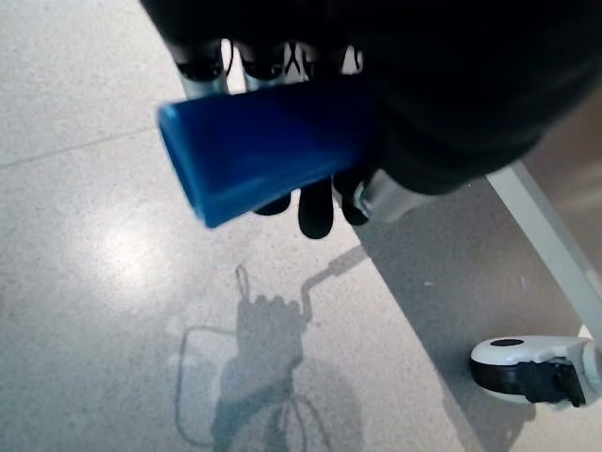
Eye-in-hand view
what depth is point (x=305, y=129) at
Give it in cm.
8.9
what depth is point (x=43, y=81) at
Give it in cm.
35.5
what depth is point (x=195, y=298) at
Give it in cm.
33.0
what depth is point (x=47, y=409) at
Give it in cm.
26.2
